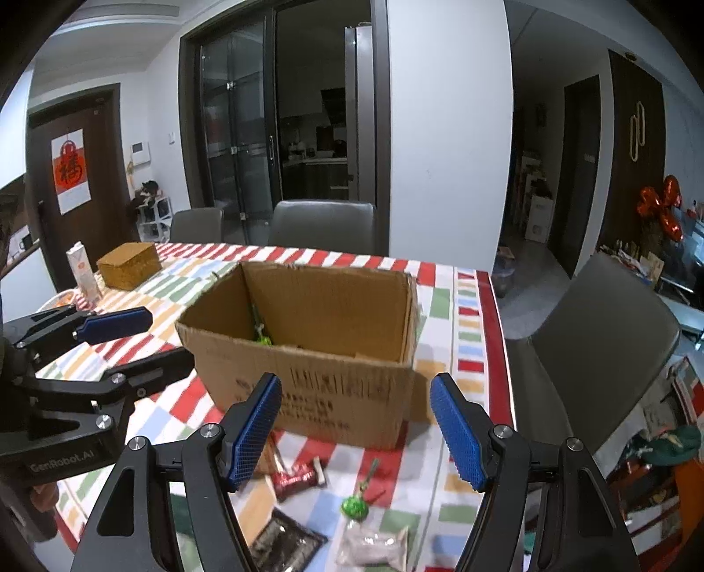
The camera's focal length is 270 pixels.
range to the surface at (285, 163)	3.145 m
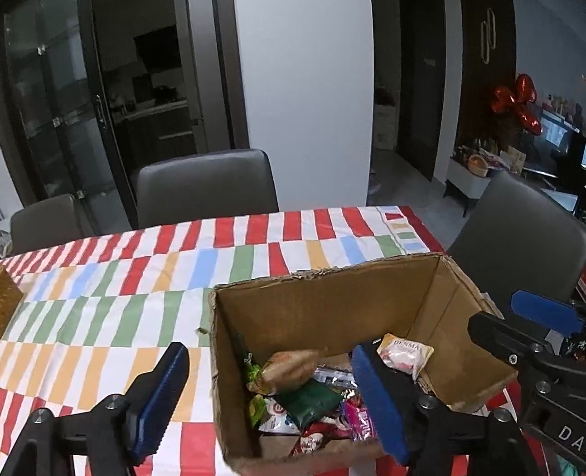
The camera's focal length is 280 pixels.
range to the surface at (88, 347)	0.325 m
